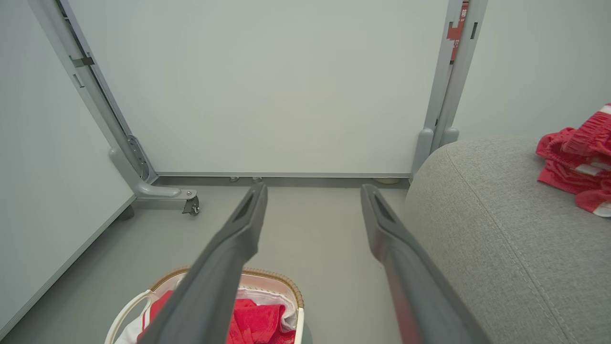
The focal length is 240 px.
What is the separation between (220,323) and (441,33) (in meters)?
0.71

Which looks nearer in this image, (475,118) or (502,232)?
(502,232)

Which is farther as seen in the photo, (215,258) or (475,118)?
(475,118)

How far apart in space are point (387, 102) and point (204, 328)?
707mm

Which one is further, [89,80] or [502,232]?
[89,80]

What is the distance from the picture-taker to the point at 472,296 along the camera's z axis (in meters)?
0.26

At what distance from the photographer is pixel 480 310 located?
0.24 m

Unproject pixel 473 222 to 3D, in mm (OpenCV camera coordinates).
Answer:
(213, 43, 294)

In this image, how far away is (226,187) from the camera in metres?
0.96

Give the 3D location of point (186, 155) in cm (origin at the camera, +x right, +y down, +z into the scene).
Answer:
(-44.5, -12.2, 87.1)

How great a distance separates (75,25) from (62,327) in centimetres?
81.2

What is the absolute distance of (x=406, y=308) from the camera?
6.2 centimetres

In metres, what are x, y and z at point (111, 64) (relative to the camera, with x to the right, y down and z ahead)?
(-0.595, -0.379, 0.694)

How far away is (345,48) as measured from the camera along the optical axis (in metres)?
0.59

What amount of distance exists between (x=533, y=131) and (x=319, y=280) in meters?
0.73

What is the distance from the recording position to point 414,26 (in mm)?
542

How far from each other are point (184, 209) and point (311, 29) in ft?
2.23

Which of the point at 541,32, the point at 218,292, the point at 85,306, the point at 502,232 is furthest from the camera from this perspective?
the point at 85,306

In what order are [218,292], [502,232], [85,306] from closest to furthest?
[218,292] < [502,232] < [85,306]

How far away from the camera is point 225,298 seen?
0.225 ft

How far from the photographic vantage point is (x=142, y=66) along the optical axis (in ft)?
2.25

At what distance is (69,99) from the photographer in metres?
0.60

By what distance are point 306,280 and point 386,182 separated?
18.17 inches
